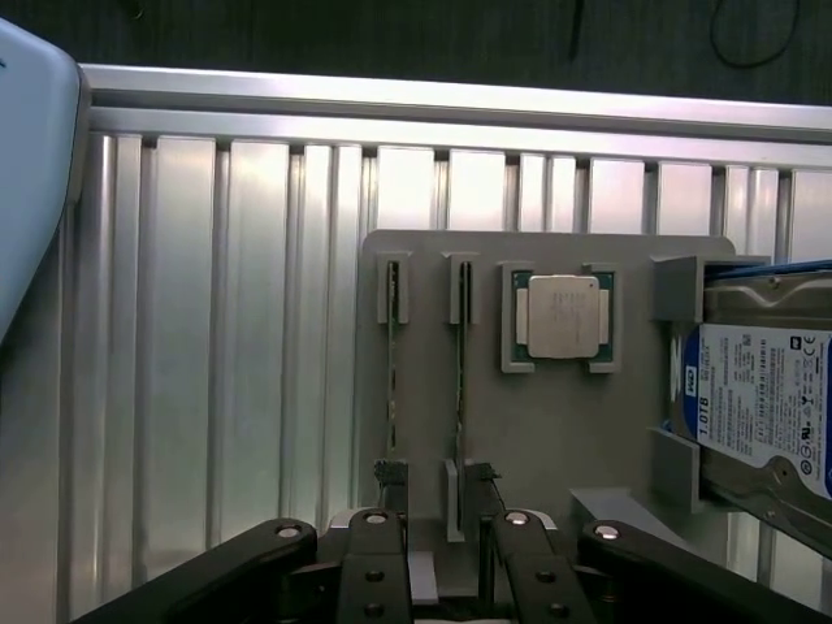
Q: Turn this picture upside down. Is the square silver processor chip at (564, 328) then on the right or left of the hard drive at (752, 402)?
Options: right | left
A: right
Q: If a spotlight sweeping sideways lit the square silver processor chip at (564, 328) first and then the hard drive, which way was it moving, left or right?
Options: left | right
A: right
